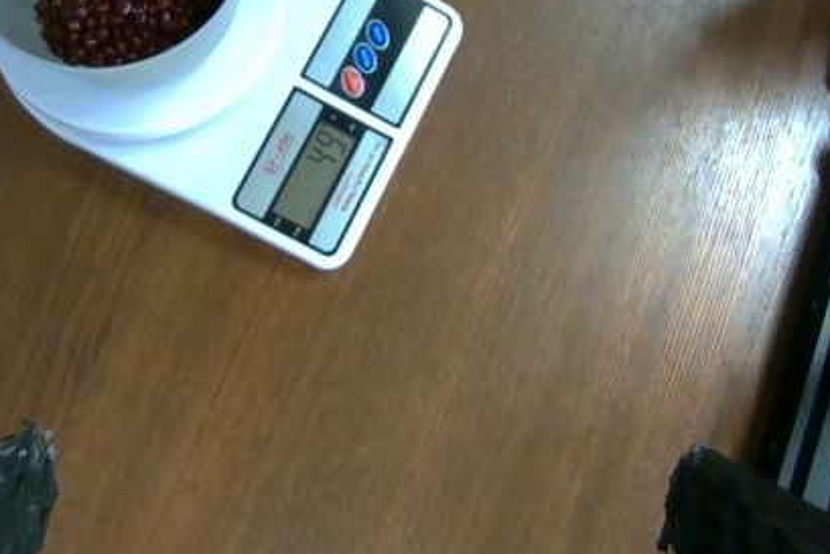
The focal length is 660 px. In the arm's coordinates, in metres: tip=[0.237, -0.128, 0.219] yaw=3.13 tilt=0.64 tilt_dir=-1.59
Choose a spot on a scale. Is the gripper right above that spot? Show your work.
Scale: at (270, 139)
Going straight down, the gripper lands at: (365, 402)
Error right in the image ≈ -0.047 m
Error up in the image ≈ 0.125 m
Image right, in the arm's axes = (cos(yaw), sin(yaw)) = (cos(3.13), sin(3.13)) = (-1.000, 0.012)
Image up, in the arm's axes = (-sin(yaw), cos(yaw)) = (-0.012, -1.000)
Move = error right * image right + error up * image up = -0.047 * (-1.000, 0.012) + 0.125 * (-0.012, -1.000) = (0.045, -0.126) m
New position = tip + move = (0.237, -0.128) + (0.045, -0.126) = (0.282, -0.254) m
Distance to move = sqrt(0.045^2 + (-0.126)^2) = 0.134 m
Lined up (within 0.02 m)? 0.134 >= 0.02, so no
